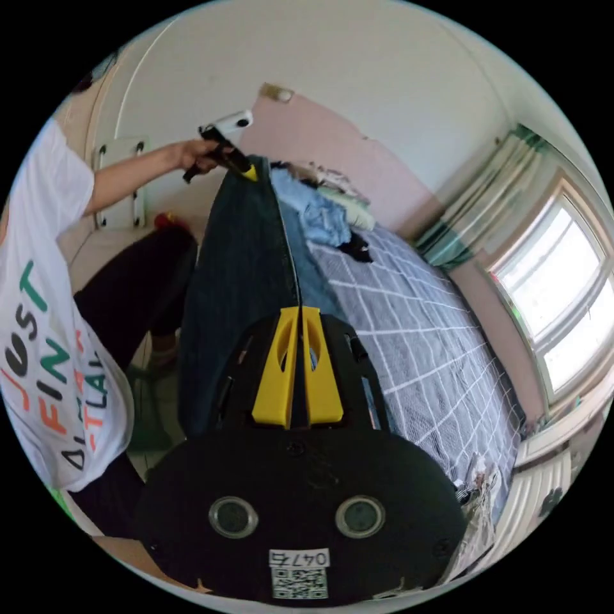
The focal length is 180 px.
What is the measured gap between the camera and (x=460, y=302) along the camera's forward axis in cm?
133.0

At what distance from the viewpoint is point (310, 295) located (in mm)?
491

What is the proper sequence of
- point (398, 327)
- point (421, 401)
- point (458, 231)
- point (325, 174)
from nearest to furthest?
point (421, 401) < point (398, 327) < point (325, 174) < point (458, 231)

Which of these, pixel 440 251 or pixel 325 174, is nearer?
pixel 325 174

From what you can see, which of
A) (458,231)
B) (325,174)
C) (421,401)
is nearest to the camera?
(421,401)

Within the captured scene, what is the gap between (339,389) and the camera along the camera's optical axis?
0.069 metres

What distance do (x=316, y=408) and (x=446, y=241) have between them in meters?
1.926

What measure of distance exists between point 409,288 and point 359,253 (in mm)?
353

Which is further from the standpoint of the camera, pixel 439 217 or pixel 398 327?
pixel 439 217

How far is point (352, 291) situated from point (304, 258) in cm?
19.7

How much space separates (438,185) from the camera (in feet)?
3.695

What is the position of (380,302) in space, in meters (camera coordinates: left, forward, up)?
(-0.277, 0.656, 0.035)

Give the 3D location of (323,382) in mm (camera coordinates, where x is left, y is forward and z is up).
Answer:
(-6, 71, -30)

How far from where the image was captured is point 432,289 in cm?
109.5

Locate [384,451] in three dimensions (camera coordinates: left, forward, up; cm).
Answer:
(-2.3, 4.2, -4.3)

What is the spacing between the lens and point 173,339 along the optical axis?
523 mm

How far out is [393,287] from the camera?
77.6 centimetres

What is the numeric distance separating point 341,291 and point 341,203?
0.606 m

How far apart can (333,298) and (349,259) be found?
0.290 metres

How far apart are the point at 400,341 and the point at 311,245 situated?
0.481 metres

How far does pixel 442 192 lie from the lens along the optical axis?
1.182m

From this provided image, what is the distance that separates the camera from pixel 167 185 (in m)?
0.846

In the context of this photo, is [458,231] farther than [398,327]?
Yes
